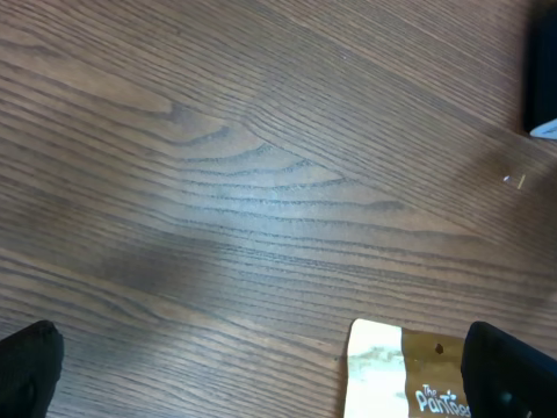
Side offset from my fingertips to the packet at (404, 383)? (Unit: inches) Right: 4.2 in.
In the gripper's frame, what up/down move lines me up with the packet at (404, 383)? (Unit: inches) Down: 6.3 in.
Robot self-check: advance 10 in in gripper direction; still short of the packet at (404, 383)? No.
